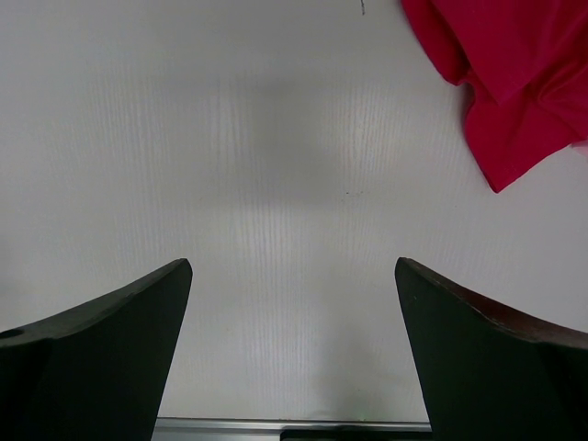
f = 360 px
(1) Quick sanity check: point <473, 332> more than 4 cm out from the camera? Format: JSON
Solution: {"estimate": true}
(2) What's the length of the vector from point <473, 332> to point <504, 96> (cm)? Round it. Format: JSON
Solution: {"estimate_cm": 24}
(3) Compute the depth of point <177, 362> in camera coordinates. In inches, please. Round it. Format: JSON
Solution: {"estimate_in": 15}
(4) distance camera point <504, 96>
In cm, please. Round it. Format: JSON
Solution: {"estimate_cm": 26}
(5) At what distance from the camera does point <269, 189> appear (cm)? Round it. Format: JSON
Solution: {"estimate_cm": 31}
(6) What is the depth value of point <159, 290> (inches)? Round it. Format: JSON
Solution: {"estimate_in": 5}
